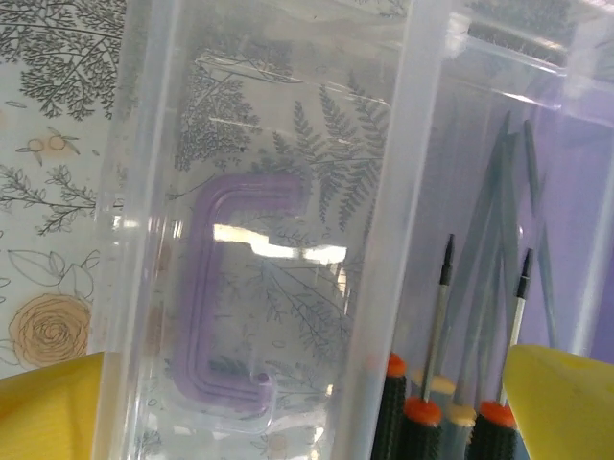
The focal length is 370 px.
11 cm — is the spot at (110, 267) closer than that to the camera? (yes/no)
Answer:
no
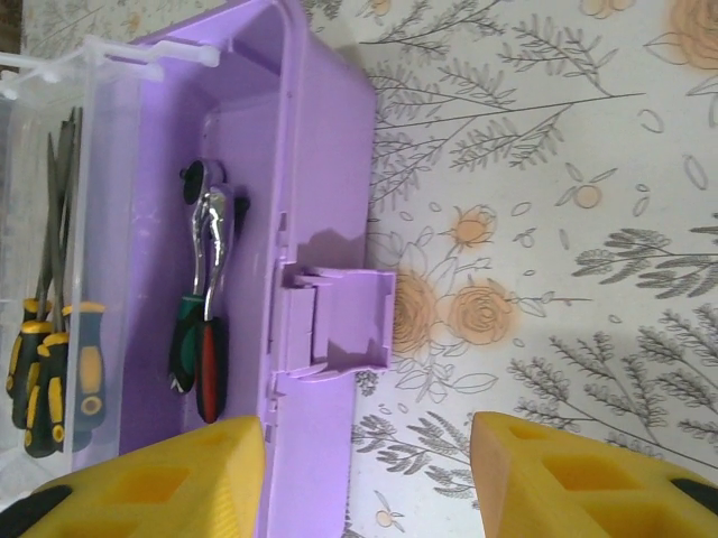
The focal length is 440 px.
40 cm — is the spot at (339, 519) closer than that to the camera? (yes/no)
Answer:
yes
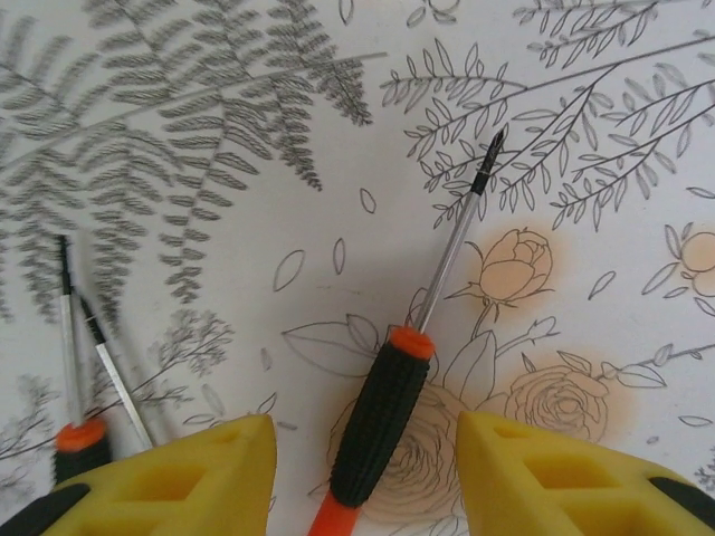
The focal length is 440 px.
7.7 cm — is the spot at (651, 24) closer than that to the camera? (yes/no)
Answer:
no
